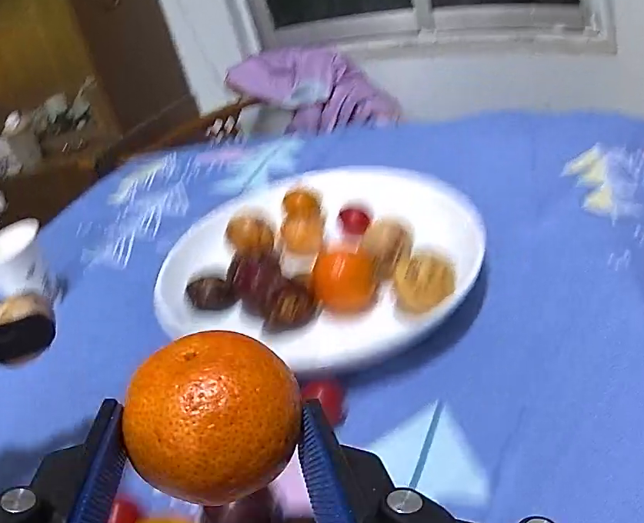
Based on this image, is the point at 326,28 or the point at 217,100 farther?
the point at 217,100

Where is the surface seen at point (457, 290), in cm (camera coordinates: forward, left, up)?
(29.0, -8.6, -1.7)

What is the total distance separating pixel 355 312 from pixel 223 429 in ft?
0.770

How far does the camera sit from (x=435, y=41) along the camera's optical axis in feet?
4.275

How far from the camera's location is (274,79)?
117.6 centimetres

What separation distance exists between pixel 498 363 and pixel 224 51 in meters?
1.445

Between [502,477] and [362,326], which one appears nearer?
[502,477]

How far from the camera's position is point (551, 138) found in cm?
52.0

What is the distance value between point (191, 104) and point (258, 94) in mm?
436

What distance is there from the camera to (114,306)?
0.409 meters

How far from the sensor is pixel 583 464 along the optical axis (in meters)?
0.211

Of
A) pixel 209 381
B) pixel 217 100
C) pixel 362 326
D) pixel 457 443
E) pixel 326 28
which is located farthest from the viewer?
pixel 217 100

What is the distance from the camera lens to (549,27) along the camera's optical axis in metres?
1.210

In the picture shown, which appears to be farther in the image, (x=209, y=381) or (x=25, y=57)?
(x=25, y=57)

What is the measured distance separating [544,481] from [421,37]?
55.10 inches

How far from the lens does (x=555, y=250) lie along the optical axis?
0.363m

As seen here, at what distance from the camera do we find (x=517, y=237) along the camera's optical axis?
0.386 meters

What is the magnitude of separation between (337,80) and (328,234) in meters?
0.802

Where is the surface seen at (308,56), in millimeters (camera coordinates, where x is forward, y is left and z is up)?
(1138, 15, 523)

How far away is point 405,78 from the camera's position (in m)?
1.345

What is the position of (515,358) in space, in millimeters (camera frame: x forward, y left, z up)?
(284, -127, -58)

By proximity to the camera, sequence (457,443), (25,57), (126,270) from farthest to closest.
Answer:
(25,57) → (126,270) → (457,443)

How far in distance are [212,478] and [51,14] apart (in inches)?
54.59
